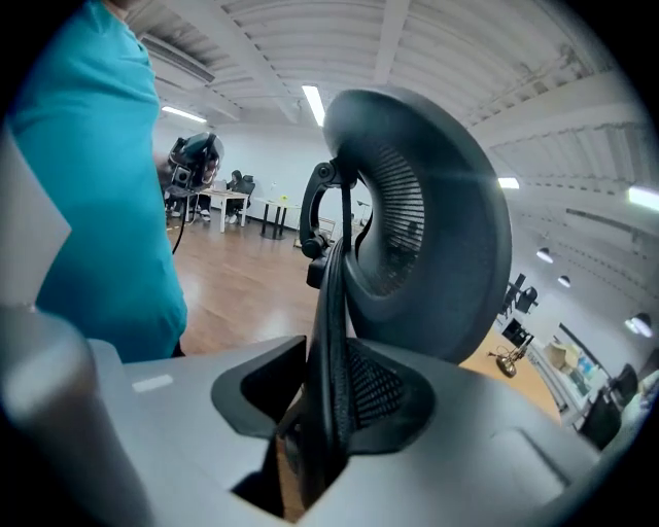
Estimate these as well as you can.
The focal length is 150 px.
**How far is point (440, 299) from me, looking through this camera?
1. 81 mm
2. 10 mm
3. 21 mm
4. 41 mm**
1

